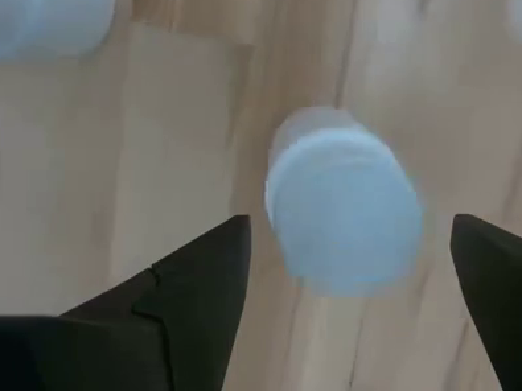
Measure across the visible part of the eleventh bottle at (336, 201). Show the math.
Actual span ~ 3.3 cm
Edge pixels: (272, 226), (406, 175)
Span in pixels = sqrt((406 - 272)**2 + (226 - 175)**2) = 143 px
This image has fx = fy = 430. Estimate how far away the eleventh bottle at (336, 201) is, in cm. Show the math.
Distance = focal length * actual span / span in pixels = 430 * 3.3 / 143 = 9.9 cm
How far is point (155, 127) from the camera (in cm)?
15.9
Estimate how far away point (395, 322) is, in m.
0.19
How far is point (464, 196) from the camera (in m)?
0.17
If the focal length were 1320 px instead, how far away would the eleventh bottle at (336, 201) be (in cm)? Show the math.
Distance = focal length * actual span / span in pixels = 1320 * 3.3 / 143 = 30.5 cm
